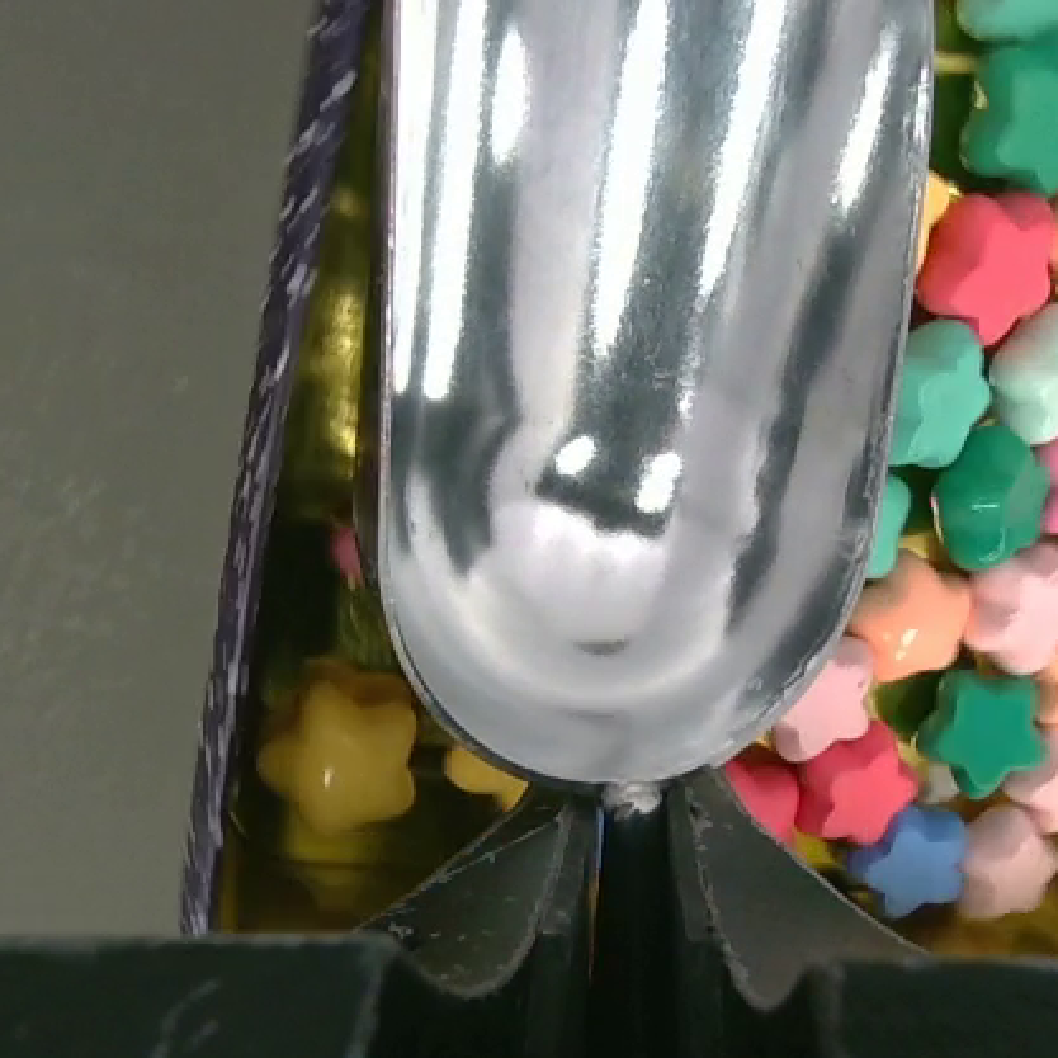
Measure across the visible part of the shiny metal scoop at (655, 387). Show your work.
True size ≈ 5.7 cm
Endpoints: (380, 373), (892, 399)
Apparent size = √((892 - 380)² + (399 - 373)²) = 513 px
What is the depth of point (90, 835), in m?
0.15
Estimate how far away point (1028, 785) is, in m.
0.20
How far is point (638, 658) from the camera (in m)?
0.11
